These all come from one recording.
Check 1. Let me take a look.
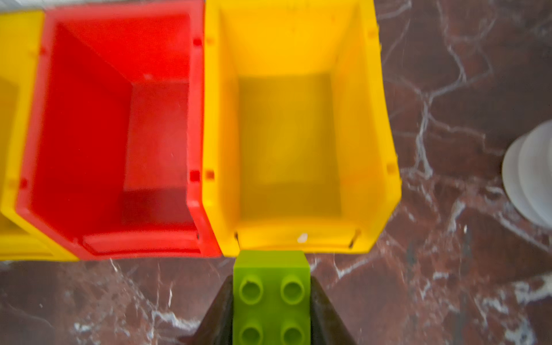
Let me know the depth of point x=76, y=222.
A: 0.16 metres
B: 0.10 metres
A
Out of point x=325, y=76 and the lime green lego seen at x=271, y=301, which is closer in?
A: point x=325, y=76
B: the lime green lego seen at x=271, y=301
B
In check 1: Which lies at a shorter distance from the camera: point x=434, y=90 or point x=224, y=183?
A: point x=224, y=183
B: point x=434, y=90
A
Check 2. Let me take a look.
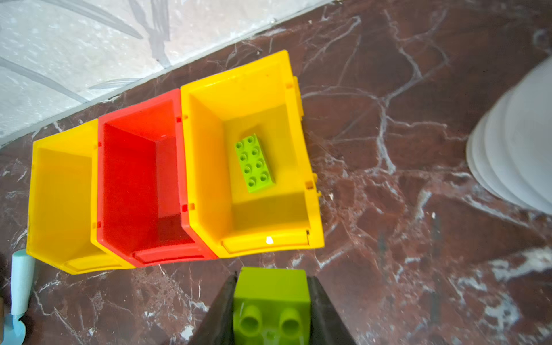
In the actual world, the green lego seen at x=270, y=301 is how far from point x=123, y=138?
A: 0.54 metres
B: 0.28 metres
B
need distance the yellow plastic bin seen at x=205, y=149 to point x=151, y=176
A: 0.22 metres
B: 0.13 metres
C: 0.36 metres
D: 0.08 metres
B
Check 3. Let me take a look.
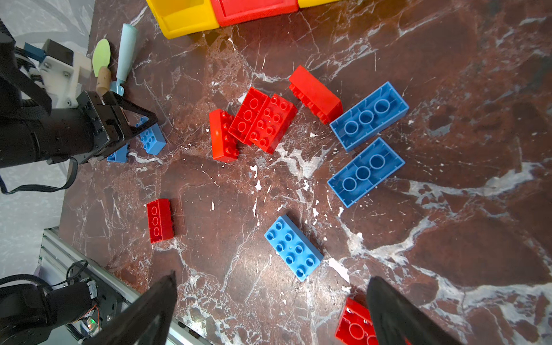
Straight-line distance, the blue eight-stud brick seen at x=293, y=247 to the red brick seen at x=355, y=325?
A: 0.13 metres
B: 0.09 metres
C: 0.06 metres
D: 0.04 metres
B
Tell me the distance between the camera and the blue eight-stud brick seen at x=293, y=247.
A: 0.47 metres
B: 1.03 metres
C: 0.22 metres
C
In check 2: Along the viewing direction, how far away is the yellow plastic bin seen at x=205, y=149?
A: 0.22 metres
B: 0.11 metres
A
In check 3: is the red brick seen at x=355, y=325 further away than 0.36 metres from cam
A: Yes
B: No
B
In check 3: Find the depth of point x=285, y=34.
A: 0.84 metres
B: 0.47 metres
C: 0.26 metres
C
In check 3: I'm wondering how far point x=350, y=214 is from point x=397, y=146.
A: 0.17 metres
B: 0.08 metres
B
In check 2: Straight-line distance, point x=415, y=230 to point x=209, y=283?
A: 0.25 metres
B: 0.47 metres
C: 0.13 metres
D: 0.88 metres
A
